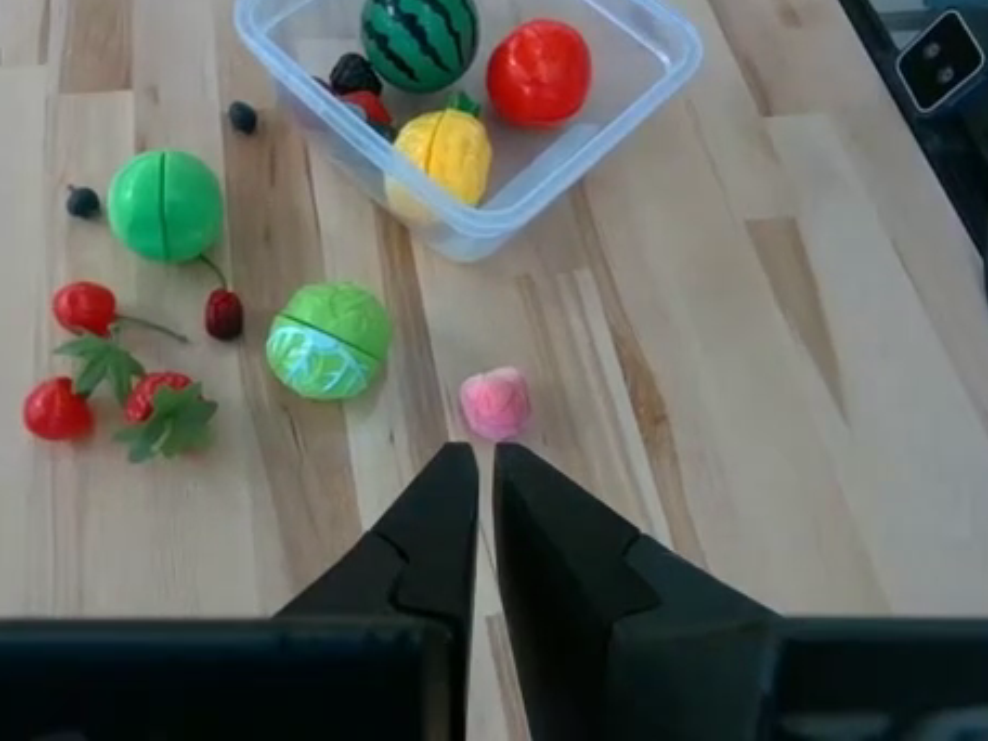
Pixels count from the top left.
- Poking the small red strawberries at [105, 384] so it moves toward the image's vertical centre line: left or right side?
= left
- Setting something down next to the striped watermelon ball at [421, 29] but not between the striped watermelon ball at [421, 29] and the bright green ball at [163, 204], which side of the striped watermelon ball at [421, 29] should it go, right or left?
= right
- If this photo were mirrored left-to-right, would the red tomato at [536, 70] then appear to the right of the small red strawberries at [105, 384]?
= no
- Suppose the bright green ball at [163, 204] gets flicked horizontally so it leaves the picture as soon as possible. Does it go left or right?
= left
